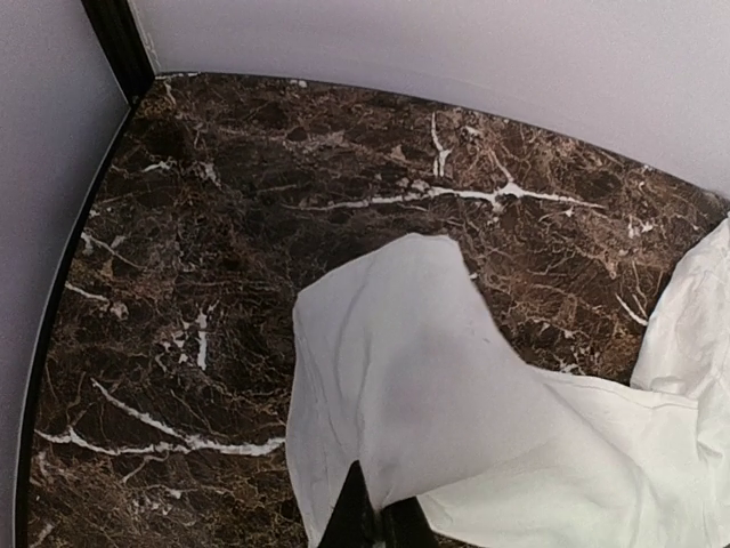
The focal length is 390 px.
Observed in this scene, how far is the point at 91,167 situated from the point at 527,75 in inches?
16.73

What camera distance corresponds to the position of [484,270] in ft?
0.939

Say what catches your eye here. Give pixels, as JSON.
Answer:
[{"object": "shirt", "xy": [422, 378]}]

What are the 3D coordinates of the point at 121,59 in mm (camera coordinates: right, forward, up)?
(-232, 297, 209)

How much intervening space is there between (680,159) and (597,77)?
0.171 meters

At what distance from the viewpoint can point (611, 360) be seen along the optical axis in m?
0.270

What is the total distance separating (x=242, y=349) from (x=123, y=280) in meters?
0.109

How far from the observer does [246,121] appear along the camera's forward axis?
0.315m

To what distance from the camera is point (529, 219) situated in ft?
1.004

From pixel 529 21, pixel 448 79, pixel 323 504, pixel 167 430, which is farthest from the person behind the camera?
pixel 448 79

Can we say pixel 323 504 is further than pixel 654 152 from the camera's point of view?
No

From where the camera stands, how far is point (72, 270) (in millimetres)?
257

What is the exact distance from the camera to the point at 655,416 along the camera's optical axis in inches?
10.13

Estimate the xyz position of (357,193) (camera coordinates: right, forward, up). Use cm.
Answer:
(0.0, 29.9, 6.1)

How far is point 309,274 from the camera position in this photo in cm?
27.3

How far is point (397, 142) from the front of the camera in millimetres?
319

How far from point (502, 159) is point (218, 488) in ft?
1.129

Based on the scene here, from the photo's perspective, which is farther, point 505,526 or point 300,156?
point 300,156
